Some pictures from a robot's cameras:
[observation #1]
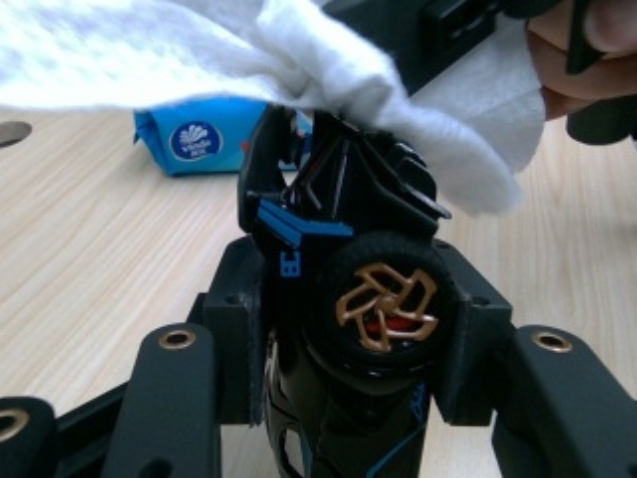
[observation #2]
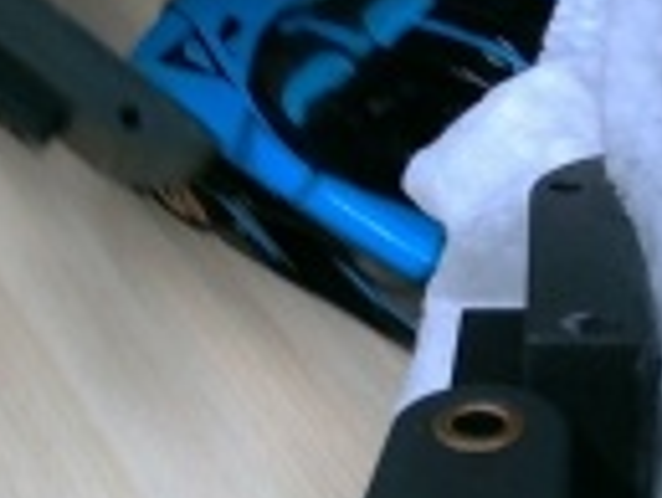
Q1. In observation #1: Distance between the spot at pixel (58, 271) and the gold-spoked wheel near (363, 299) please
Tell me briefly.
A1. Just about 0.237 m.

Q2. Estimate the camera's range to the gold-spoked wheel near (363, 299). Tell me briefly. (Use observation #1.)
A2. Roughly 0.077 m.

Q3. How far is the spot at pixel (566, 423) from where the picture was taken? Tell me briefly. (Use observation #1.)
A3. About 0.054 m.

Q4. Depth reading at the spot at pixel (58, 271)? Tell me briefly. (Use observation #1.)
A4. Looks like 0.249 m.

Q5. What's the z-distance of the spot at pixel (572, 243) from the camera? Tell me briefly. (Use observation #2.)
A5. Close to 0.084 m.

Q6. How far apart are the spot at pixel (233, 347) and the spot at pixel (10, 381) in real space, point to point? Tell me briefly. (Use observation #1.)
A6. Estimated: 0.190 m.

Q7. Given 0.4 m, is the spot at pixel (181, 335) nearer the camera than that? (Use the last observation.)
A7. Yes

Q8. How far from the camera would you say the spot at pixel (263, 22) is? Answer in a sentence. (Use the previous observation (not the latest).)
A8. I'd say 0.069 m.

